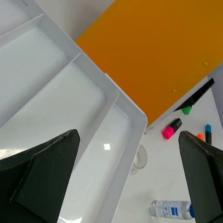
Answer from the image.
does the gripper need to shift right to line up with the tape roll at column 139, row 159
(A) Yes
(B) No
A

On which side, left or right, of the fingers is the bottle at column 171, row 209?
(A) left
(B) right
B

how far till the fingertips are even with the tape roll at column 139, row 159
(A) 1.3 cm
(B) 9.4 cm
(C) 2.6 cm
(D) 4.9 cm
B

